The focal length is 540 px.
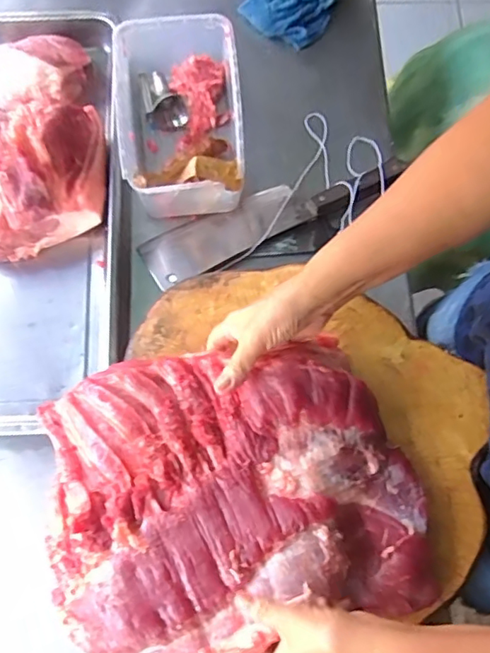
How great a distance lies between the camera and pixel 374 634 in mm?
364

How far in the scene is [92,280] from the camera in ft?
2.33

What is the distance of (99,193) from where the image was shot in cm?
70.6

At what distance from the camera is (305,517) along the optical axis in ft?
1.54

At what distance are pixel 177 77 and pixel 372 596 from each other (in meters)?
0.70

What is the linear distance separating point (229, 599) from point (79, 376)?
33.9cm

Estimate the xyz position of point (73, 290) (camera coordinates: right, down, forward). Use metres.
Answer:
(-0.222, -0.042, 0.710)

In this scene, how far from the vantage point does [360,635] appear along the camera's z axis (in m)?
0.36

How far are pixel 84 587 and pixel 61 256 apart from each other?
17.27 inches

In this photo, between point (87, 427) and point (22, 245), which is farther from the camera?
point (22, 245)

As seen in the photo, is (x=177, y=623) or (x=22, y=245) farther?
(x=22, y=245)

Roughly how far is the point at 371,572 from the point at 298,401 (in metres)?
0.18

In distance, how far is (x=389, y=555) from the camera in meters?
0.49

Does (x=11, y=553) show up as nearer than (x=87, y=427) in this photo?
No

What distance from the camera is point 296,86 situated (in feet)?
2.69

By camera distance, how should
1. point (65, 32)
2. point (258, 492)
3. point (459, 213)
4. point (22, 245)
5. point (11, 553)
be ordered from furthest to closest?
point (65, 32)
point (22, 245)
point (11, 553)
point (258, 492)
point (459, 213)

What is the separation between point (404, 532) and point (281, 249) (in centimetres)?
39.3

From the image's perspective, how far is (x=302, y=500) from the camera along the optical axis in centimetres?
47.6

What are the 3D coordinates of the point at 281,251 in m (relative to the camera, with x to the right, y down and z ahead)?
(0.049, -0.096, 0.732)

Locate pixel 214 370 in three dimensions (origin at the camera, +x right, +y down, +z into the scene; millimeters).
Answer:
(-30, 45, 523)

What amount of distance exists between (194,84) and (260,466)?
1.776ft

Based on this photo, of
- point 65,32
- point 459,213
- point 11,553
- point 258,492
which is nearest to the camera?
point 459,213

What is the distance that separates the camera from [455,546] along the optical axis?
512mm
